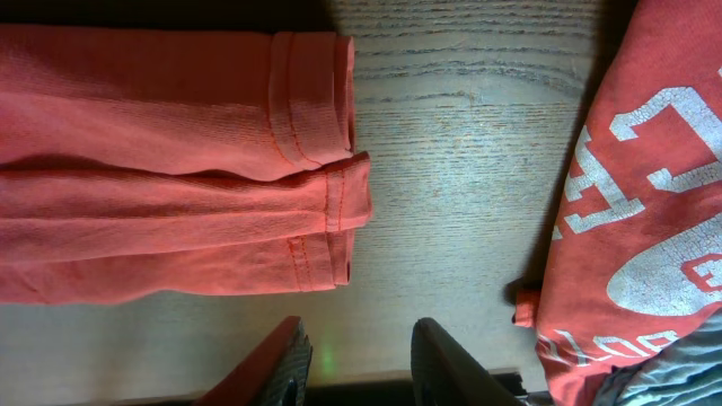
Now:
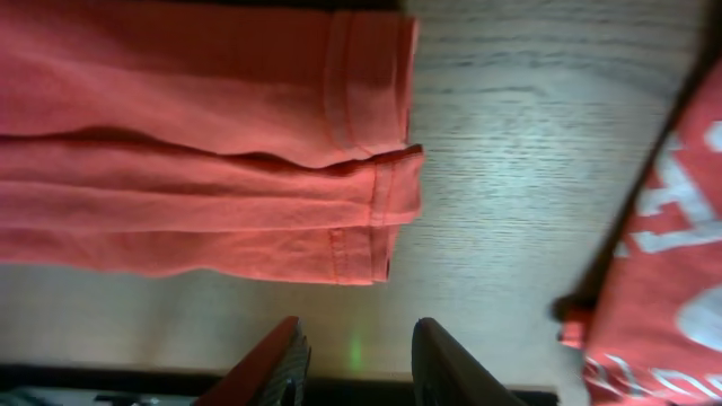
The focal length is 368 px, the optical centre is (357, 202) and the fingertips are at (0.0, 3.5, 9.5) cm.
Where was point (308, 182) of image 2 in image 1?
[263, 195]
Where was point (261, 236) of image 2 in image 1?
[220, 251]
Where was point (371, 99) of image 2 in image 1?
[314, 113]
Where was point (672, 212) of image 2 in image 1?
[593, 196]
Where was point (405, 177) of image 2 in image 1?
[355, 183]
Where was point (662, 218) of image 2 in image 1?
[586, 201]
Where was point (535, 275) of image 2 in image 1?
[486, 264]
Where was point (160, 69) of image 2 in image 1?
[103, 95]
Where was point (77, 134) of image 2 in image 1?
[16, 164]
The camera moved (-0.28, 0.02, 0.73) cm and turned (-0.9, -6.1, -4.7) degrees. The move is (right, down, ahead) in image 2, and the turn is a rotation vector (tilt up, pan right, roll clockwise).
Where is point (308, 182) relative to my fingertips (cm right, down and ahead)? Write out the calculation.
In image 1: (263, 195)
Lens distortion: small
Corrected for the turn = (263, 195) rotated by (0.9, 6.1, 4.7) degrees = (305, 183)
Parallax in x = 305 − 308 = -3 px, too small to triangulate
Depth ≈ 14.4 cm
Right of the camera = (x − centre x) × depth / focal length = (308 − 357) × 14.4 / 368 = -1.9 cm
Down from the camera = (y − centre y) × depth / focal length = (182 − 202) × 14.4 / 368 = -0.8 cm
From the fingertips = (right, down, depth) − fingertips = (-1.9, -0.8, 14.4) − (0.0, 3.5, 9.5) = (-1.9, -4.3, 4.9) cm
Between the fingers? no
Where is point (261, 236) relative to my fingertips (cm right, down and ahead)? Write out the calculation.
In image 1: (220, 251)
Lens distortion: small
Corrected for the turn = (220, 251) rotated by (0.9, 6.1, 4.7) degrees = (260, 234)
Parallax in y = 234 − 236 = -2 px, too small to triangulate
Depth ≈ 18.0 cm
Right of the camera = (x − centre x) × depth / focal length = (261 − 357) × 18.0 / 368 = -4.7 cm
Down from the camera = (y − centre y) × depth / focal length = (236 − 202) × 18.0 / 368 = 1.7 cm
From the fingertips = (right, down, depth) − fingertips = (-4.7, 1.7, 18.0) − (0.0, 3.5, 9.5) = (-4.7, -1.8, 8.5) cm
Between the fingers? no
